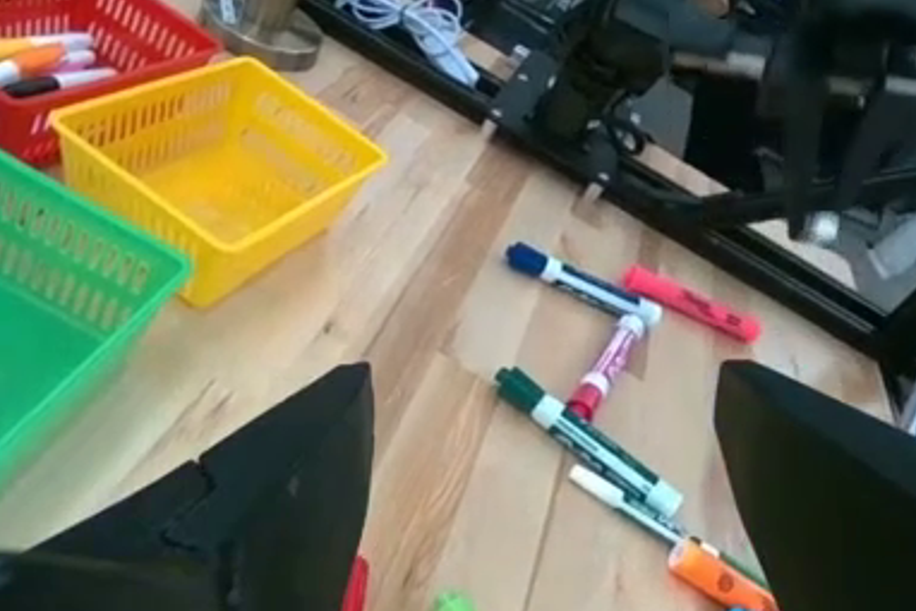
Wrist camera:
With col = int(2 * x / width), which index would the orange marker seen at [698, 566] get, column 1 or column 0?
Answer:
Column 1.
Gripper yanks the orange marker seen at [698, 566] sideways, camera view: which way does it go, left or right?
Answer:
Left.
